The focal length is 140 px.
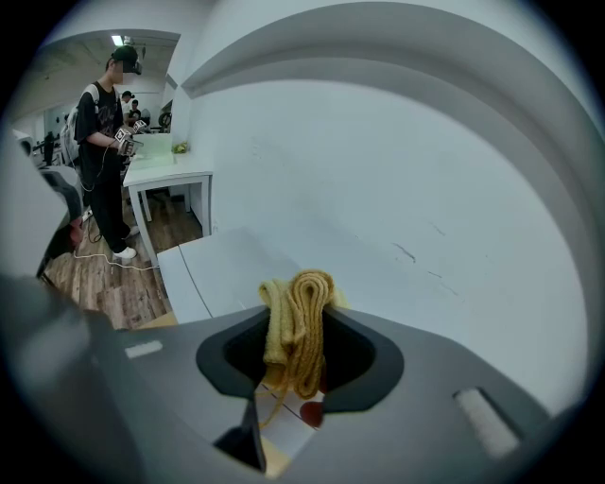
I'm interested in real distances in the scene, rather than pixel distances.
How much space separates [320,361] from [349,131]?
47.0 cm

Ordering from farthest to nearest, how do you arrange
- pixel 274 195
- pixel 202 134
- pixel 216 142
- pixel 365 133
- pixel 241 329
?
pixel 202 134 → pixel 216 142 → pixel 274 195 → pixel 365 133 → pixel 241 329

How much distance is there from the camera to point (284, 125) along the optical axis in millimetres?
448

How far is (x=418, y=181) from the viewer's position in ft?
0.883

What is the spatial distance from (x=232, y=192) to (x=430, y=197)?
0.905 metres

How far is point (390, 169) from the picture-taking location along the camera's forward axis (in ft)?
0.988

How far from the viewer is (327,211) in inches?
17.41

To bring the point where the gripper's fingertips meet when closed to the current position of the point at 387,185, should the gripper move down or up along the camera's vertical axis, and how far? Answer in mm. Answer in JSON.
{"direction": "up", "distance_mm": 184}

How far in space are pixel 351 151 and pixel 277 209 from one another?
1.156 feet

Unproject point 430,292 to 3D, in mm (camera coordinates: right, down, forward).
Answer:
(359, 153, 304)

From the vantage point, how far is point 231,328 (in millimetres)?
63

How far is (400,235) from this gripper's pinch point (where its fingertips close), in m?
0.350

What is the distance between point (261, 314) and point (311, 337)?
0.036m

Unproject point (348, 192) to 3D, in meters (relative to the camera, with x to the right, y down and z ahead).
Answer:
(0.133, -0.130, 0.386)

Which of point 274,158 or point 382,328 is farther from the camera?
point 274,158

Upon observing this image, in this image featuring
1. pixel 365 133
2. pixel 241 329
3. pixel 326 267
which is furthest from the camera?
pixel 326 267

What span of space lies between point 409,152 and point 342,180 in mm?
190

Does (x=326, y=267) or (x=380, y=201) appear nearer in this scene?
(x=380, y=201)

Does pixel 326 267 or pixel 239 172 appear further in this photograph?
pixel 239 172

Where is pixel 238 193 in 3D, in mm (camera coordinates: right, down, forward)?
(-351, -247, 736)

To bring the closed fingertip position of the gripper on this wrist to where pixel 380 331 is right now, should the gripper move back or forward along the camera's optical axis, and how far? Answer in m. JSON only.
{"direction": "back", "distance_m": 0.044}

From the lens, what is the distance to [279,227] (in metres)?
0.598

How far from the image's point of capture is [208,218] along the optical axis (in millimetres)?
1139

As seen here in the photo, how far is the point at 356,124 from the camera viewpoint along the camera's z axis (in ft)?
1.025

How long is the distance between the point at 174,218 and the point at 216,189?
41.67 inches

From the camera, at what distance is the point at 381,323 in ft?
0.231

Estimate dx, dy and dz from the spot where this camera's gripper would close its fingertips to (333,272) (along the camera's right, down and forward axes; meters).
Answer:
(0.118, 0.071, 0.383)
